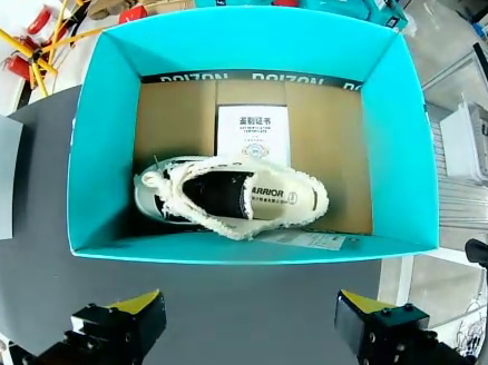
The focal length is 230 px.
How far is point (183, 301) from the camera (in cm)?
35.0
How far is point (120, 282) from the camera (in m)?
0.348
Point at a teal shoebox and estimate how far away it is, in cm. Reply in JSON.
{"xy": [95, 149], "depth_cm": 23.4}
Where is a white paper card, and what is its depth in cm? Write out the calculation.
Location: (254, 132)
Endpoints: (217, 135), (289, 135)
Apparent size = 289 - 217 = 72 px
Physical size ≈ 11.0 cm
Distance = focal length × physical size / apparent size = 230 × 11.0 / 72 = 35.1 cm
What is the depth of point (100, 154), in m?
0.246
